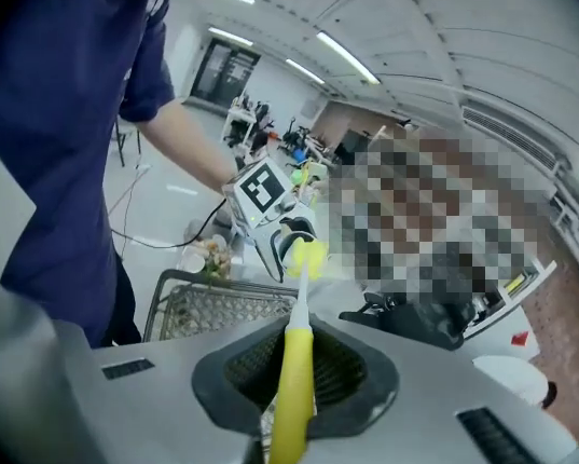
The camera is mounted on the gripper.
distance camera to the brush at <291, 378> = 6 centimetres
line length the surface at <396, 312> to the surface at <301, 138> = 506 centimetres
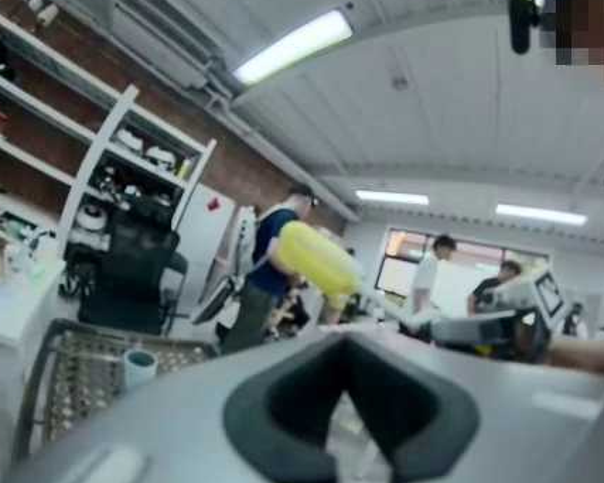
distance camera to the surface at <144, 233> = 142 centimetres
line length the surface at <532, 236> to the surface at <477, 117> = 294 centimetres
